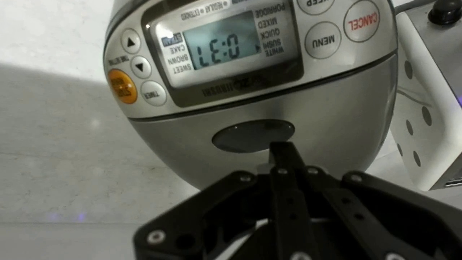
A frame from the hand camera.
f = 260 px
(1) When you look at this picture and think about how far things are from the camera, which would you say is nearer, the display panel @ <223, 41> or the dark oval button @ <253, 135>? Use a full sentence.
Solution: For the display panel @ <223, 41> versus the dark oval button @ <253, 135>, closer to the camera is the display panel.
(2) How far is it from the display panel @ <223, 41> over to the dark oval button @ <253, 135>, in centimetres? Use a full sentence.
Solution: As the crow flies, the display panel @ <223, 41> to the dark oval button @ <253, 135> is 6.8 centimetres.
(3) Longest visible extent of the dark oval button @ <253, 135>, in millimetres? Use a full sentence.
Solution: At its longest, the dark oval button @ <253, 135> measures roughly 60 millimetres.
